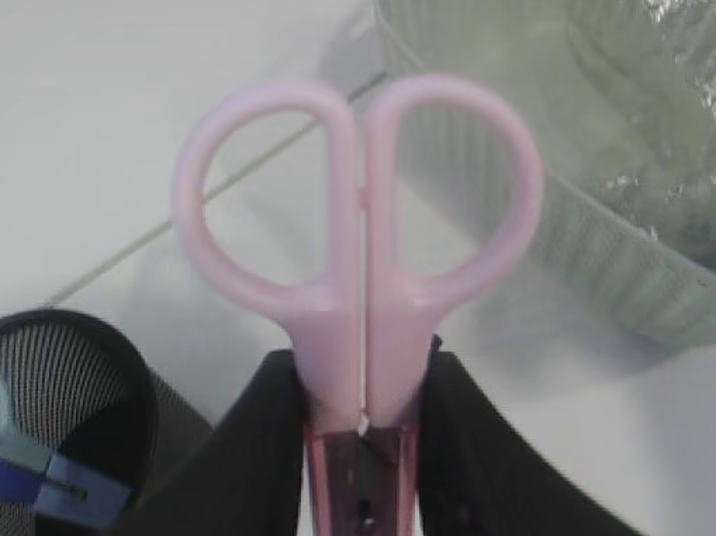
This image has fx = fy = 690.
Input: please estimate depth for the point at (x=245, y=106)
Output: About 10 centimeters
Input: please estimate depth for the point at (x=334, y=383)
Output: About 11 centimeters
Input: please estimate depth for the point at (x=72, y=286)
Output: About 34 centimeters
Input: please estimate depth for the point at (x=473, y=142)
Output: About 27 centimeters
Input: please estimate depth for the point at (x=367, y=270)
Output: About 10 centimeters
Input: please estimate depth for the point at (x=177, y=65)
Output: About 40 centimeters
